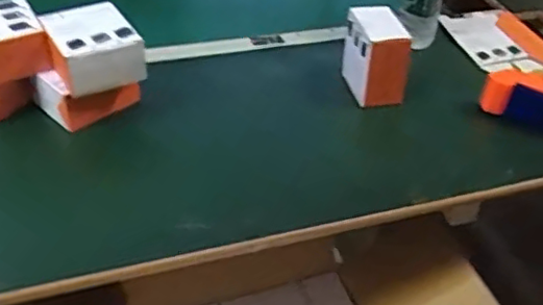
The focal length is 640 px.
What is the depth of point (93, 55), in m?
0.80
